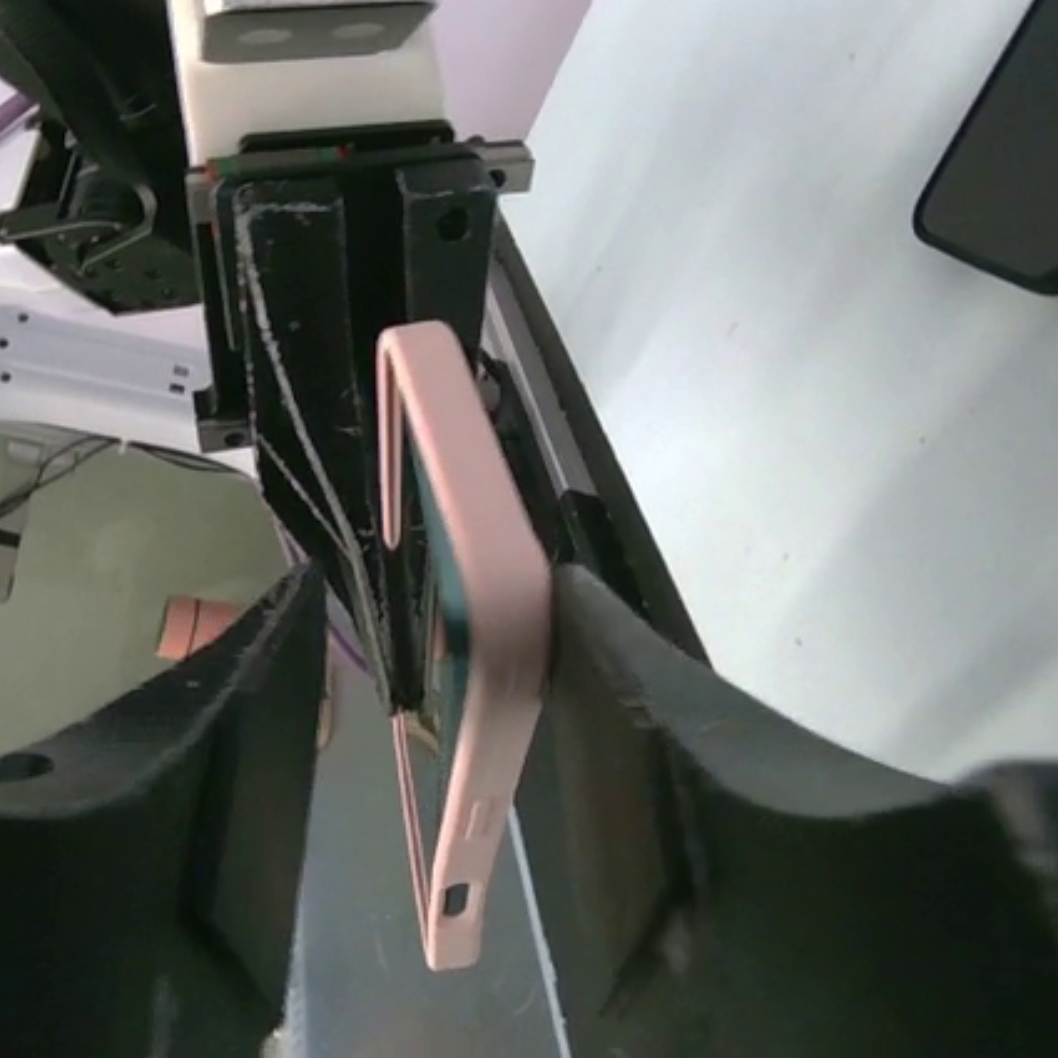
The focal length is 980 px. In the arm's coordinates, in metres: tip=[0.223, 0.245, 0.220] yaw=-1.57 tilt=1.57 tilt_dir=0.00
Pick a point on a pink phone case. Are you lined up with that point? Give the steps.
Pink phone case: pixel (429, 399)
Spot straight below the gripper: (441, 578)
Error right in the picture ≈ 0.010 m
Error up in the picture ≈ 0.025 m
Picture right, in the arm's axes = (cos(yaw), sin(yaw)) = (cos(-1.57), sin(-1.57)) = (0.001, -1.000)
Picture up, in the arm's axes = (-sin(yaw), cos(yaw)) = (1.000, 0.001)
Move = error right * picture right + error up * picture up = 0.010 * (0.001, -1.000) + 0.025 * (1.000, 0.001) = (0.025, -0.010) m
Goal = tip + move = (0.223, 0.245) + (0.025, -0.010) = (0.248, 0.235) m
Length of the move = sqrt(0.025^2 + (-0.010)^2) = 0.027 m
Lined up (within 0.02 m)? 0.027 >= 0.02, so no
